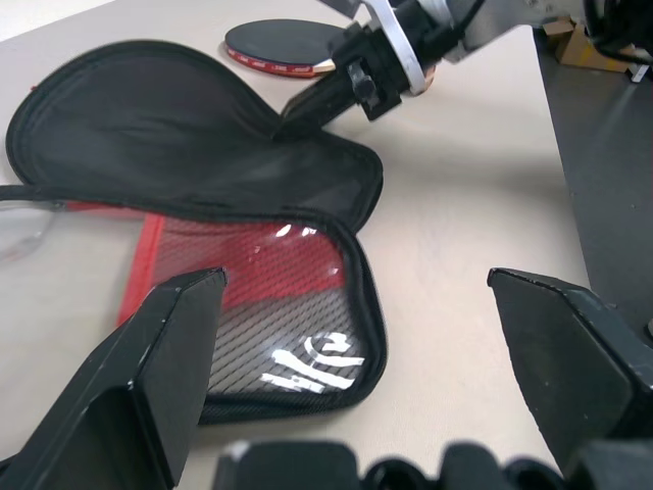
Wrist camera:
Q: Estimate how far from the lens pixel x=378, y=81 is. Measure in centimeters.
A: It's roughly 26.4 cm from the lens.
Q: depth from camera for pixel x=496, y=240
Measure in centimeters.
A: I'd say 26.5 cm.
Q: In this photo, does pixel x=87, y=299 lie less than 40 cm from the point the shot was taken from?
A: Yes.
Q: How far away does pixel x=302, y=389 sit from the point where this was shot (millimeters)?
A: I'd say 173 mm.
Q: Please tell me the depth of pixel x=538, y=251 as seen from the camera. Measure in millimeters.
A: Roughly 260 mm.
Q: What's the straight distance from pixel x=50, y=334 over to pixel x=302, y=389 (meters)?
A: I get 0.127 m.
